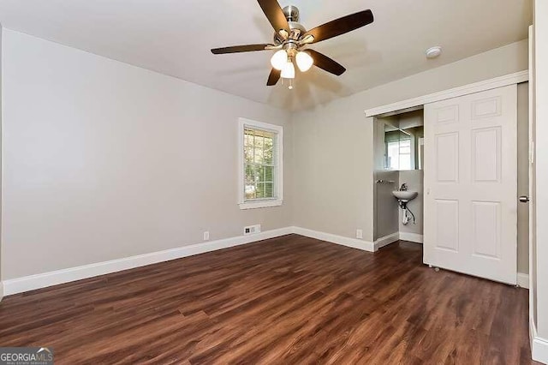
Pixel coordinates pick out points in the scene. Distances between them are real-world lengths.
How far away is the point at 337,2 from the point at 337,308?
2.65 metres

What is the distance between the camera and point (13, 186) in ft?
7.90

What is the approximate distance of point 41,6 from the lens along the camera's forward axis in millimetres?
2102

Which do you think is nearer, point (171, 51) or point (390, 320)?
point (390, 320)

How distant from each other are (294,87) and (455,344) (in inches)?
140

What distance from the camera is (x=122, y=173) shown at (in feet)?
10.1

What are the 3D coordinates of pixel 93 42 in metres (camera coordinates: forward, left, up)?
(2.62, 1.97, 1.53)

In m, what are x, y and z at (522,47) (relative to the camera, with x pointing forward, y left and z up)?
(2.55, -2.64, 1.43)

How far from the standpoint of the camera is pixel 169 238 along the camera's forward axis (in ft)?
11.4

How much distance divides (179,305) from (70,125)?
2339mm

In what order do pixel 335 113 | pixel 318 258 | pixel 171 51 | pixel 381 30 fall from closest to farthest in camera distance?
pixel 381 30 → pixel 171 51 → pixel 318 258 → pixel 335 113

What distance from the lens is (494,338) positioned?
1.77 metres

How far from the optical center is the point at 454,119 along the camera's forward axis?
3.00 m

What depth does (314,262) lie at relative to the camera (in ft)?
11.0

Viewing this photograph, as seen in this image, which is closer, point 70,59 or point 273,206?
point 70,59

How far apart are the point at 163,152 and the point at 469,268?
4218 mm

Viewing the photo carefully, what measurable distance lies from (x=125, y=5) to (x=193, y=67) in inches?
44.0

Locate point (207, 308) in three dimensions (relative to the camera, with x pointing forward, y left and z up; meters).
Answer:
(2.16, 0.60, -1.14)

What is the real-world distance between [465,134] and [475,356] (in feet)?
7.81

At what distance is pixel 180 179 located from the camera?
357 centimetres

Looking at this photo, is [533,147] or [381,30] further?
[381,30]

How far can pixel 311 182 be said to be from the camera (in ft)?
15.7

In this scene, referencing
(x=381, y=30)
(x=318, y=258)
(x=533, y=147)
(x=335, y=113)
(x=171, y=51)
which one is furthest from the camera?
(x=335, y=113)
